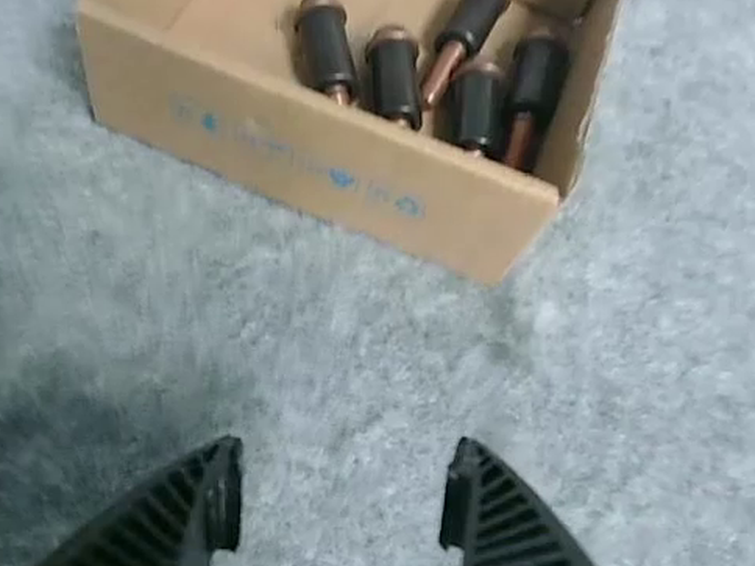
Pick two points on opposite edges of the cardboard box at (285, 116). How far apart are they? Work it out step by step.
Actual size ~ 16.3 cm
Opposite edges: (94, 116), (590, 116)
Apparent size = 590 - 94 = 496 px
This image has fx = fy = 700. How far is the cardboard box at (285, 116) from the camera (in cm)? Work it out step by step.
Distance = focal length * actual size / apparent size = 700 * 16.3 / 496 = 23.0 cm
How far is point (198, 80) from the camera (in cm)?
21.0
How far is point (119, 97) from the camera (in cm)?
23.2
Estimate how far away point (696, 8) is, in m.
0.322
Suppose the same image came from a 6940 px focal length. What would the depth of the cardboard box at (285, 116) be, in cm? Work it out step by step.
Distance = focal length * actual size / apparent size = 6940 * 16.3 / 496 = 228.1 cm
